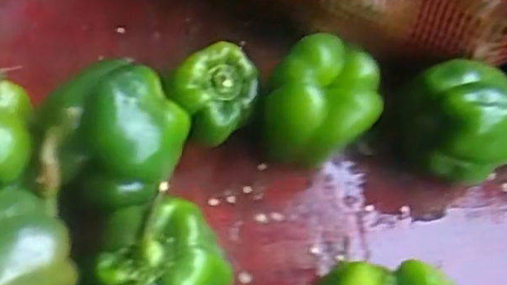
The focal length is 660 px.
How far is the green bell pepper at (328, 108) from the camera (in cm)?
45.5
